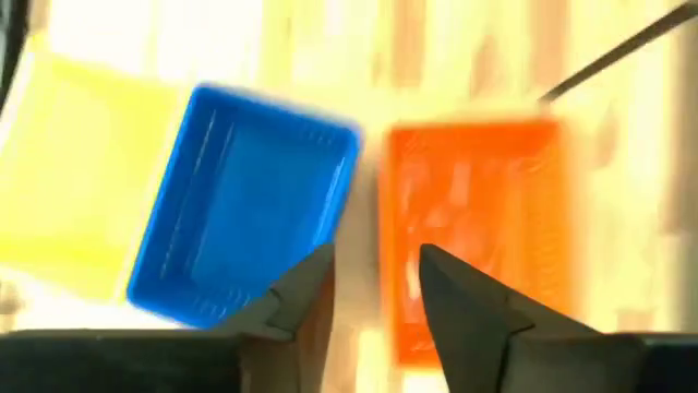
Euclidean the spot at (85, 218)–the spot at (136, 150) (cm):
7.8
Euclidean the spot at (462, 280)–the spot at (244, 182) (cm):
23.8
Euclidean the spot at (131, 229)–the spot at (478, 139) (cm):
30.4
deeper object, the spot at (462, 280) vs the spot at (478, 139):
spot at (478, 139)
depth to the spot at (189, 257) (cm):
28.4
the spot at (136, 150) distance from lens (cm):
31.1
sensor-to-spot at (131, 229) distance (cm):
30.9
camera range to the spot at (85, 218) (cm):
31.4
